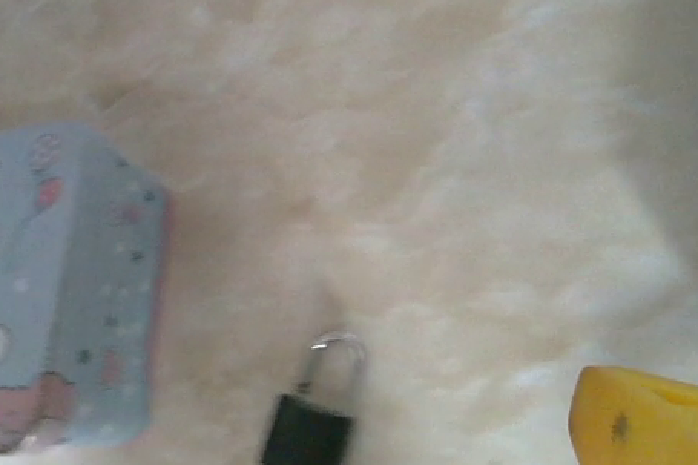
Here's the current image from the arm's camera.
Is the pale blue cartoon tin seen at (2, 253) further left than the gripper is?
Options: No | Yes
Yes
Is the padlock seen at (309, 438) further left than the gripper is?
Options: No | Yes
No
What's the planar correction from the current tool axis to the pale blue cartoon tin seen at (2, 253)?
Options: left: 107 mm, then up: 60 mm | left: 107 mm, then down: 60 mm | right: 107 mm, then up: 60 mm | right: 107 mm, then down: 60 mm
left: 107 mm, then down: 60 mm
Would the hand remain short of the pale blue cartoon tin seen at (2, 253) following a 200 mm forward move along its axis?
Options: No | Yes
No
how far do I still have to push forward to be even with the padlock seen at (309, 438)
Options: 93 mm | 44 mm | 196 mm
93 mm
